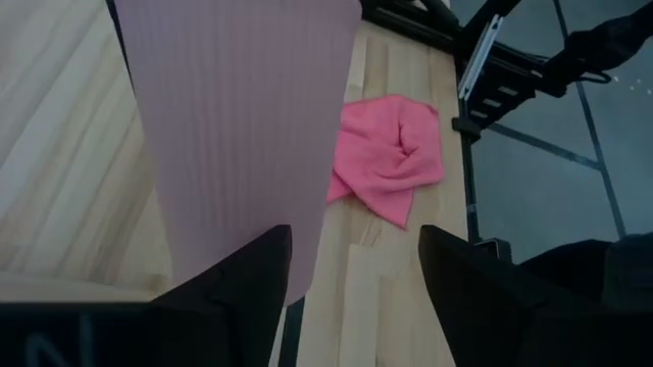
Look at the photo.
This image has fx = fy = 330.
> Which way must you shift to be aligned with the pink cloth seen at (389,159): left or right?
right
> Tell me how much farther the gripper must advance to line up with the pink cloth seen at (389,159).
0.384 metres
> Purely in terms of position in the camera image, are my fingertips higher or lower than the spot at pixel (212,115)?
lower
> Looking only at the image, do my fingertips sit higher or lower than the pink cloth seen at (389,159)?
lower
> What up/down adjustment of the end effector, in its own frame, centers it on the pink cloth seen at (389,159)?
down: 0.076 metres
